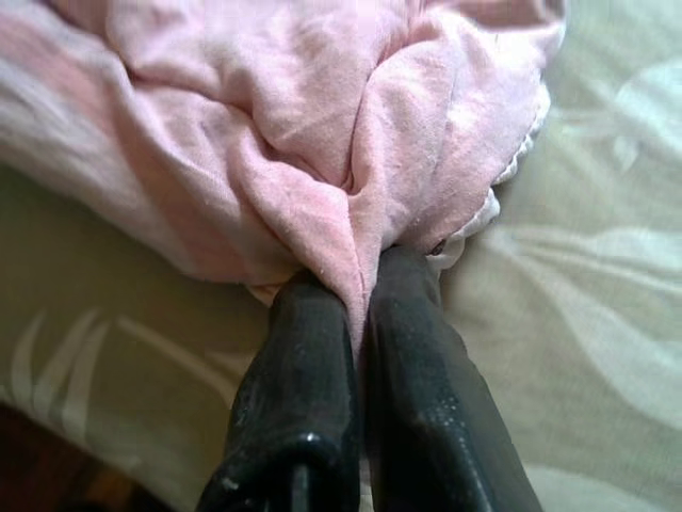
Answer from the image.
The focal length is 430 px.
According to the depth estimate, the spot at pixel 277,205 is 85 millimeters from the camera.
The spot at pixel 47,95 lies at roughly 112 millimeters from the camera.
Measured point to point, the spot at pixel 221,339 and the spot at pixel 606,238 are 115 millimeters apart.
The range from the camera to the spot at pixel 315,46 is 105 millimeters.
